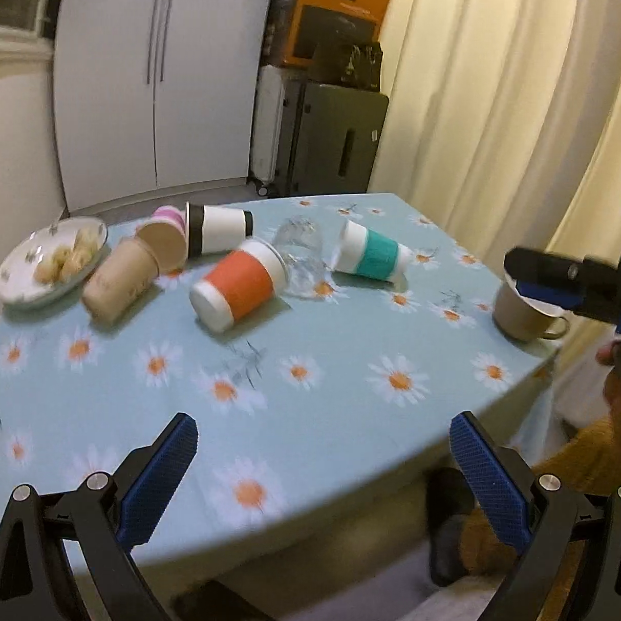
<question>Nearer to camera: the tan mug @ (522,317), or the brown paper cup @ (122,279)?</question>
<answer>The brown paper cup is nearer.</answer>
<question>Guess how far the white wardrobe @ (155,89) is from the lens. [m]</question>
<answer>About 0.968 m.</answer>
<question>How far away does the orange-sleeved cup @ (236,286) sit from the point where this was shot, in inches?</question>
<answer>Depth: 11.7 in.</answer>
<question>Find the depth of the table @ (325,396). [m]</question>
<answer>About 0.282 m from the camera.</answer>
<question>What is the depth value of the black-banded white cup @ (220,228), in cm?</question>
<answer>That's 37.5 cm.</answer>
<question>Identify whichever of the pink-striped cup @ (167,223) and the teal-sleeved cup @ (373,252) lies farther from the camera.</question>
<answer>the teal-sleeved cup</answer>
